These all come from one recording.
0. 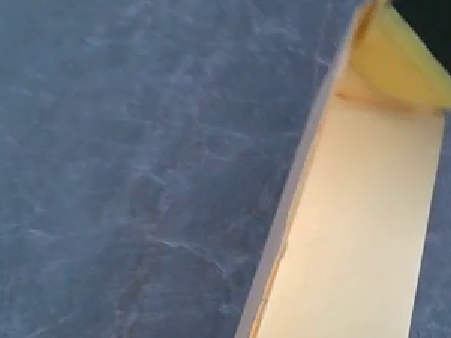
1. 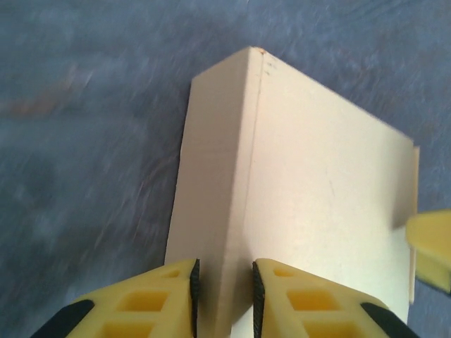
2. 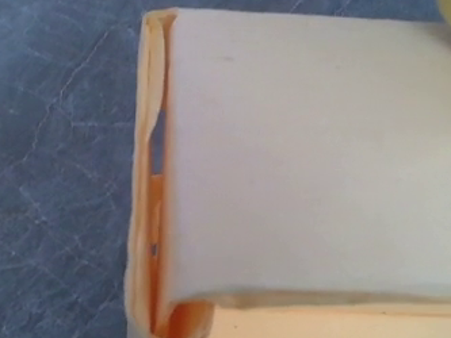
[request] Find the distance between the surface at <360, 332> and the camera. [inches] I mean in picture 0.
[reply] 5.5in.
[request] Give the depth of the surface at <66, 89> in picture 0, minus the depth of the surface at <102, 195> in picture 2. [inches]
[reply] 7.0in.
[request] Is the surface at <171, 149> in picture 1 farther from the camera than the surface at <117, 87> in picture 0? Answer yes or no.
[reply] No.
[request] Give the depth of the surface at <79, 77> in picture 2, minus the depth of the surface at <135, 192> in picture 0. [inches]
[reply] -4.1in.
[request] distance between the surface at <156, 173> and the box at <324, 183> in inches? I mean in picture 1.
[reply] 2.8in.
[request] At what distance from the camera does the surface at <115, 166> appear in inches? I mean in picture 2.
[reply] 7.1in.
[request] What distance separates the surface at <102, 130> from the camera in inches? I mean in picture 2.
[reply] 7.4in.
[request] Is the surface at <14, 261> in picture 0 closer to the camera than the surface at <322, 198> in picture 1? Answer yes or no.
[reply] No.
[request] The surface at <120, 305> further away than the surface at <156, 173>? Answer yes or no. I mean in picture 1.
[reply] No.
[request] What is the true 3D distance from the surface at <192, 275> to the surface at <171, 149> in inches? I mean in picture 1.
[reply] 2.3in.
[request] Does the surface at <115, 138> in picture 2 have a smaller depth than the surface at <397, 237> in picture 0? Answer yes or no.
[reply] No.
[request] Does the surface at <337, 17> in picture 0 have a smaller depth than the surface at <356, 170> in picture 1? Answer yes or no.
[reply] No.
